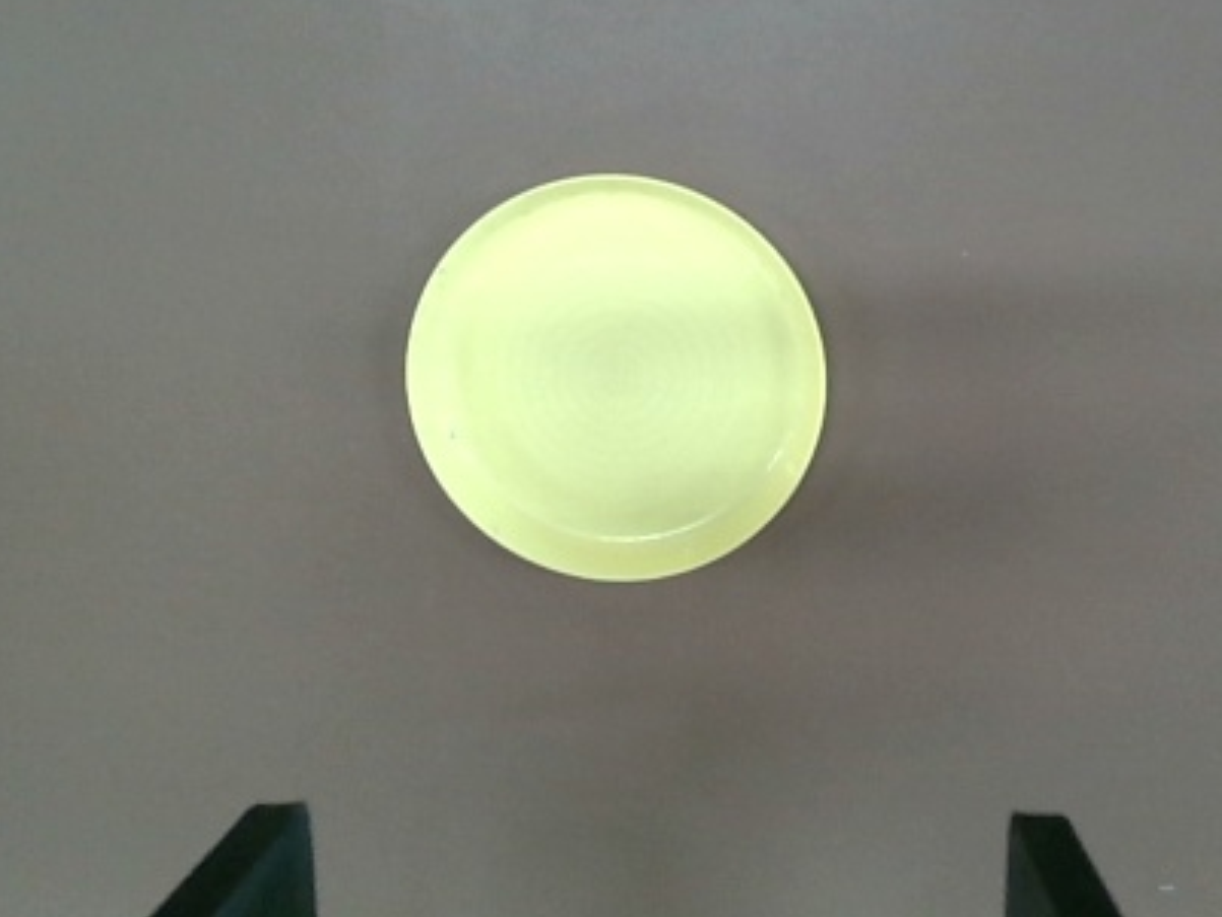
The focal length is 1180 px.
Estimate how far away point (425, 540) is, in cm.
56.1
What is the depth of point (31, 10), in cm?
49.6
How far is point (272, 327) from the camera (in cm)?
53.3
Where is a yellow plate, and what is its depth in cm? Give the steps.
Location: (614, 342)
Edges: (406, 379), (824, 379)
Size in pixels = 824 - 406 = 418 px
Physical size: about 18.7 cm
Depth = focal length * physical size / size in pixels = 1180 * 18.7 / 418 = 52.8 cm
